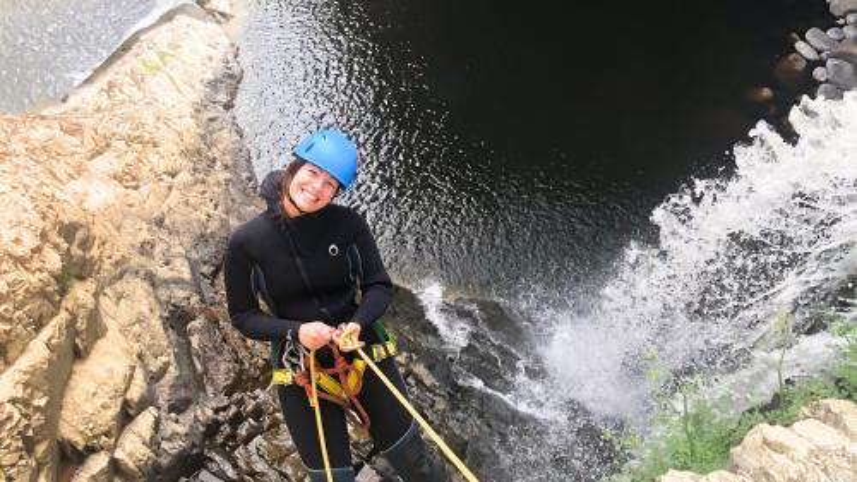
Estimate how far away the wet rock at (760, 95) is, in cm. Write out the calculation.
Opposite edges: (746, 94), (774, 94)
True size ≈ 38.1 cm
Apparent size = 774 − 746 = 28 px
Focal length ≈ 770 px
Depth = focal length × true size / apparent size = 770 × 38.1 / 28 = 1047.8 cm
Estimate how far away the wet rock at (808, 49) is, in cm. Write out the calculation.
Opposite edges: (795, 42), (818, 60)
True size ≈ 43.1 cm
Apparent size = √((818 − 795)² + (60 − 42)²) = 29 px
Depth = focal length × true size / apparent size = 770 × 43.1 / 29 = 1144.4 cm
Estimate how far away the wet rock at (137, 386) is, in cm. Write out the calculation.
Opposite edges: (145, 367), (128, 414)
True size ≈ 34.2 cm
Apparent size = √((145 − 128)² + (414 − 367)²) = 50 px
Depth = focal length × true size / apparent size = 770 × 34.2 / 50 = 526.7 cm
